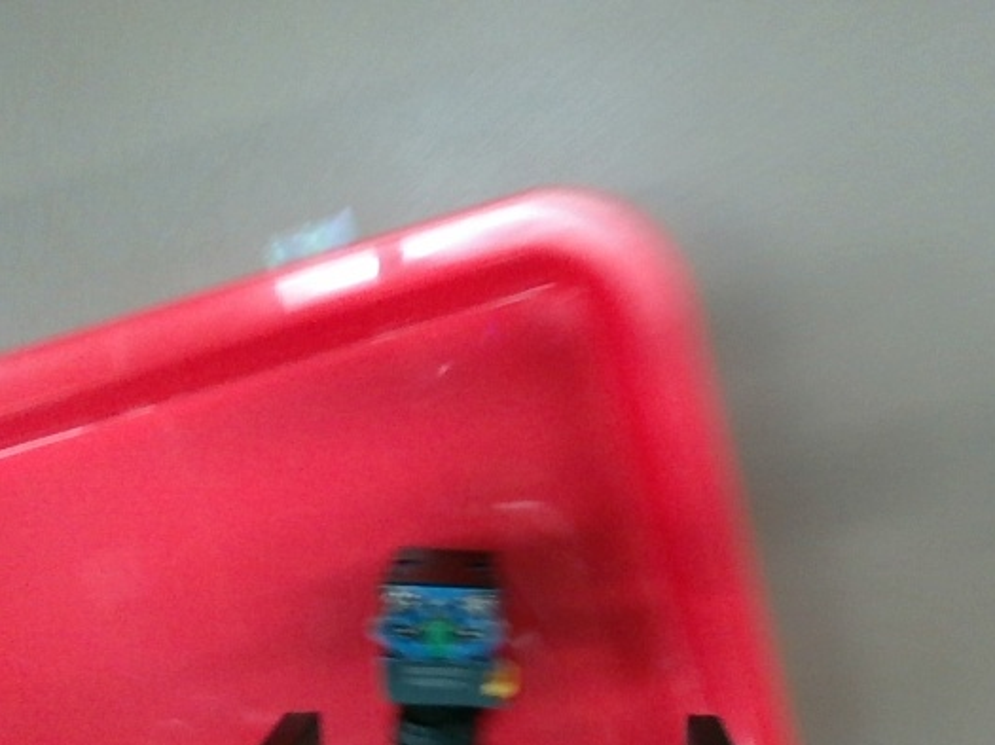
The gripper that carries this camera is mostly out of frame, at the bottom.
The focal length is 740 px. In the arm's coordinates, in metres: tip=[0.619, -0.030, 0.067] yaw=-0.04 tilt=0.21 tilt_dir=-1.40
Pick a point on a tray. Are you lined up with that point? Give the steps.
Tray: pixel (167, 550)
Where the gripper would land: (506, 624)
Error right in the image ≈ -0.107 m
Error up in the image ≈ 0.016 m
Image right, in the arm's axes = (cos(yaw), sin(yaw)) = (cos(-0.04), sin(-0.04)) = (0.999, -0.040)
Image up, in the arm's axes = (-sin(yaw), cos(yaw)) = (0.040, 0.999)
Move = error right × image right + error up × image up = -0.107 × (0.999, -0.040) + 0.016 × (0.040, 0.999) = (-0.106, 0.020) m
Target = tip + move = (0.619, -0.030) + (-0.106, 0.020) = (0.513, -0.010) m
Distance to move = √((-0.106)² + 0.020²) = 0.108 m
Lined up (within 0.02 m)? 0.108 ≥ 0.02, so no
